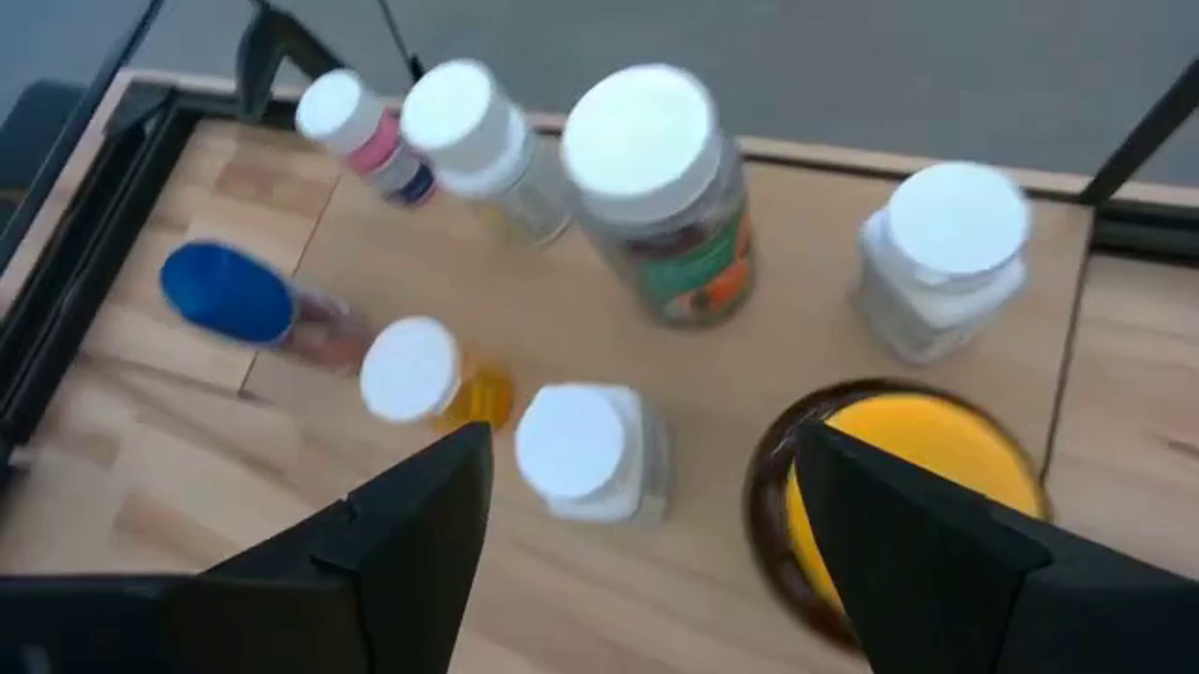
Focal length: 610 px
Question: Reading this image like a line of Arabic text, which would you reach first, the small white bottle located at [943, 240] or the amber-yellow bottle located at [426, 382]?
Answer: The small white bottle.

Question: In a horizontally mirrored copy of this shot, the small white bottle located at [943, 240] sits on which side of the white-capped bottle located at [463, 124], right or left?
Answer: Left.

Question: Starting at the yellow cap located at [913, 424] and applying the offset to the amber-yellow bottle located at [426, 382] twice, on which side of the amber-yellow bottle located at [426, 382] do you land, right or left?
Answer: Left.

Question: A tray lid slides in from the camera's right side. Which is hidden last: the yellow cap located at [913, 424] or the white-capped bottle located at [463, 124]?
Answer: The white-capped bottle.

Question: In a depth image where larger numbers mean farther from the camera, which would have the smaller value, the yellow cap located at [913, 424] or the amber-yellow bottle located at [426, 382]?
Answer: The yellow cap.

